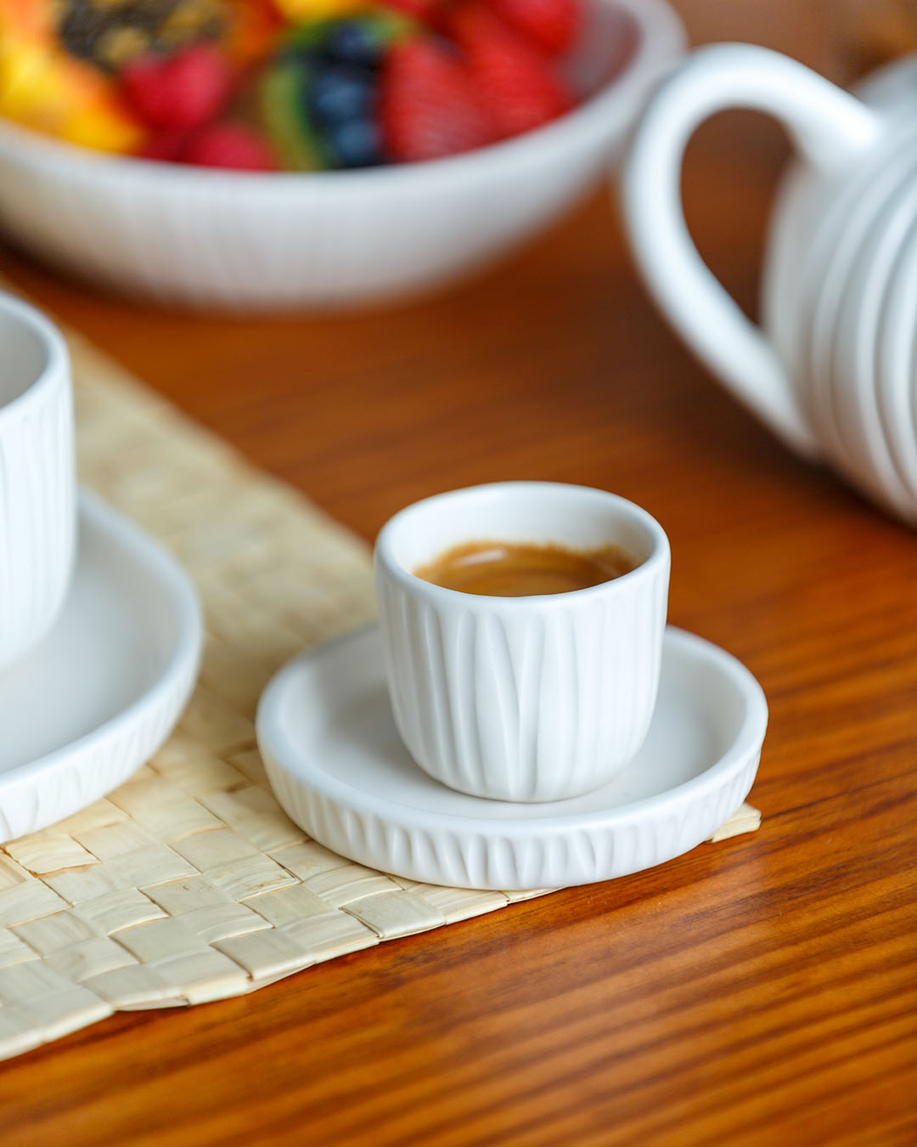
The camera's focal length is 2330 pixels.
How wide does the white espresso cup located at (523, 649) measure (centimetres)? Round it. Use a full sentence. A gripper closing on the white espresso cup located at (523, 649) needs an opening of about 7cm.
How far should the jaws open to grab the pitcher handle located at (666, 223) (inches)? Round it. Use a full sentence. The real width of the pitcher handle located at (666, 223) is roughly 3in.
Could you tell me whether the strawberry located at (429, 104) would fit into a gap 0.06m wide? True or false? true
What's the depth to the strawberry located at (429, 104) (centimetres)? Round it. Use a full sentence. The estimated depth of the strawberry located at (429, 104) from the camera is 75cm.
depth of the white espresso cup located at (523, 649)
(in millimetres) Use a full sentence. The camera sees the white espresso cup located at (523, 649) at a depth of 491mm.
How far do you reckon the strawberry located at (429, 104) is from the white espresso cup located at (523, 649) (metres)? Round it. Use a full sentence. The 3D distance between the strawberry located at (429, 104) and the white espresso cup located at (523, 649) comes to 0.31m.
